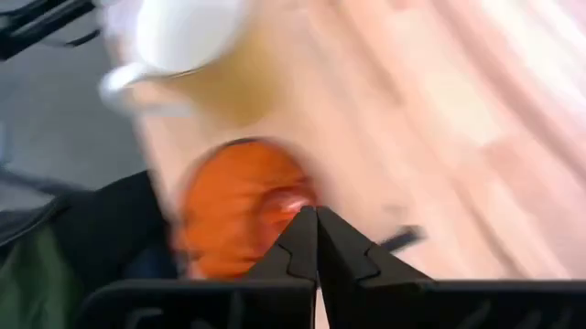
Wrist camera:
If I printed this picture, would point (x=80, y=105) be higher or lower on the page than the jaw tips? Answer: In the picture, point (x=80, y=105) appears higher than the jaw tips.
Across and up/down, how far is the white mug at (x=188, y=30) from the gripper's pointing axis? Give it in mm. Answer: Shift 88mm to the left and 74mm up.
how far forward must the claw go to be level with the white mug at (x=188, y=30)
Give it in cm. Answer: Close to 14.9cm.
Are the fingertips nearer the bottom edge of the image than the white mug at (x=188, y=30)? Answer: Yes.
